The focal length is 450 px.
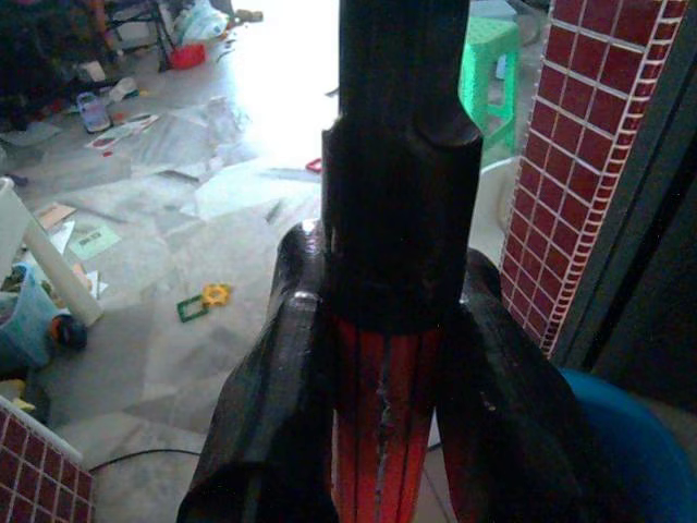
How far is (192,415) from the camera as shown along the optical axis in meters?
0.90

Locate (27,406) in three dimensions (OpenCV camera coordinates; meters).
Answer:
(-0.610, 0.276, 0.833)

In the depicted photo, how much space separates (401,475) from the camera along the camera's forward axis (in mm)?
93

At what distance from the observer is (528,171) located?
2.177 ft

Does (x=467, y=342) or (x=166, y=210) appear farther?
(x=166, y=210)

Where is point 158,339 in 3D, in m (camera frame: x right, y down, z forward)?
(-0.454, 0.186, 1.041)

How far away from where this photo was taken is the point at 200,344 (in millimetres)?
1016

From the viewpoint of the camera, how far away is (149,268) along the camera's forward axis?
1223 mm

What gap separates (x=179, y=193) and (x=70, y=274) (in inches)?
20.91

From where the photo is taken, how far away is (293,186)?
1.45 meters

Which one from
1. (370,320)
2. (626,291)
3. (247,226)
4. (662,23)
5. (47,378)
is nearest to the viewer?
(370,320)

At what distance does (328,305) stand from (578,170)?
1.918 ft

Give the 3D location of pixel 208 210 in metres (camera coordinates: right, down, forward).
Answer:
(-0.451, -0.156, 1.397)

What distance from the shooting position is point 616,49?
46.2cm

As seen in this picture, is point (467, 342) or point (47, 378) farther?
point (47, 378)

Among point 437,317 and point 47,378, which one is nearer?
point 437,317

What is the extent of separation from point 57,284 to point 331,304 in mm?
1143

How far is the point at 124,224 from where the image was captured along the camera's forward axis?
138.6 cm

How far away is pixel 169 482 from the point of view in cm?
80.9

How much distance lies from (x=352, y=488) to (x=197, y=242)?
4.198 feet

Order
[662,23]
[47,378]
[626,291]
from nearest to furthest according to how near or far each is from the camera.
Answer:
1. [662,23]
2. [626,291]
3. [47,378]

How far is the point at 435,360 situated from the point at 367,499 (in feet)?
0.13

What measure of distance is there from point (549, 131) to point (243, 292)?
0.80 meters
